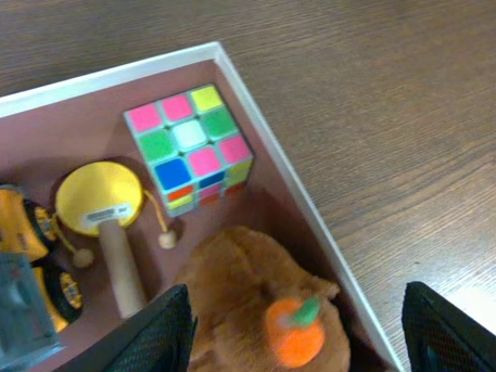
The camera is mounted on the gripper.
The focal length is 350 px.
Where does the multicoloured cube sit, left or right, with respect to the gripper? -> left
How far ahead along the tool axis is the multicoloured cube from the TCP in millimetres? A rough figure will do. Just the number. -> 120
